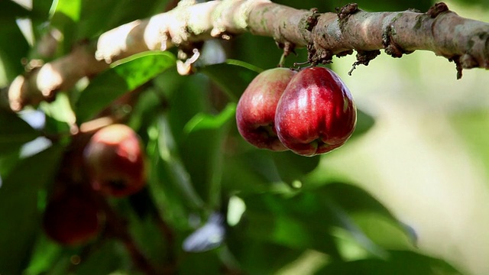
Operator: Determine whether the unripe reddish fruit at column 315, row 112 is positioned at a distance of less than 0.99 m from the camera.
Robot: Yes.
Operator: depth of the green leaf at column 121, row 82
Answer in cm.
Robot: 86 cm.
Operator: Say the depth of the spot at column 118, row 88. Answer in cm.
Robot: 88 cm.
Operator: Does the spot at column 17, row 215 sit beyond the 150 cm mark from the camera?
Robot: No.
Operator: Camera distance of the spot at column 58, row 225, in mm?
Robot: 999 mm.
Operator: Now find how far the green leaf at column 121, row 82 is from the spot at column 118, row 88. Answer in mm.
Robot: 13 mm.
